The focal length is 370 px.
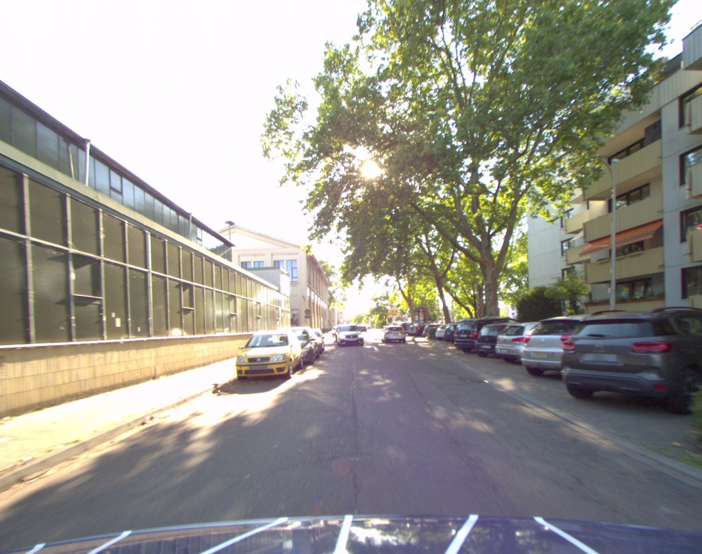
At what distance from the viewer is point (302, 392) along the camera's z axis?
915cm

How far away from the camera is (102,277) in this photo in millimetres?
8706

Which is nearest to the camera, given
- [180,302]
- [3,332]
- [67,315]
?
[3,332]

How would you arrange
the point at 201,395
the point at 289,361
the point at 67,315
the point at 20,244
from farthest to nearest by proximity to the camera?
the point at 289,361
the point at 201,395
the point at 67,315
the point at 20,244

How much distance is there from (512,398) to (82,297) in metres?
9.72

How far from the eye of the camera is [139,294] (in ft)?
33.5

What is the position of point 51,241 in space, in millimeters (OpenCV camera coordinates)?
(-5828, -641, 7320)

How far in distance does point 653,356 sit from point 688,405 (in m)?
0.86

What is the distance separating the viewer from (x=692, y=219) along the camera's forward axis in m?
19.2

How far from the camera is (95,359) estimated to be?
7965 mm

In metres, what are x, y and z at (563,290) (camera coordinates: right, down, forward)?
(15.92, 1.17, 27.98)

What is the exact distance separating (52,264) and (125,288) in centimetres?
231

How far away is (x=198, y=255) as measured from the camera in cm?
1428

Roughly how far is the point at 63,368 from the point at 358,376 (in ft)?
24.6

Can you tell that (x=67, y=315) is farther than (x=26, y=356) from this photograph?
Yes

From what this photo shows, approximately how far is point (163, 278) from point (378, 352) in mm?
12915

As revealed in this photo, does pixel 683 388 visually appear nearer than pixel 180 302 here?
Yes

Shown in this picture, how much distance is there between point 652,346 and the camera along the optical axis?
18.4ft

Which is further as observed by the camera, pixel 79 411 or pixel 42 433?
pixel 79 411

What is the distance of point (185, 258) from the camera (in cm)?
1339

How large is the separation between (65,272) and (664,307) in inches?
976

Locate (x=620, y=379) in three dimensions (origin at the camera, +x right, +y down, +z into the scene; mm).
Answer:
(4305, 1657, 5756)

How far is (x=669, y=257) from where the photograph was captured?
18973 millimetres
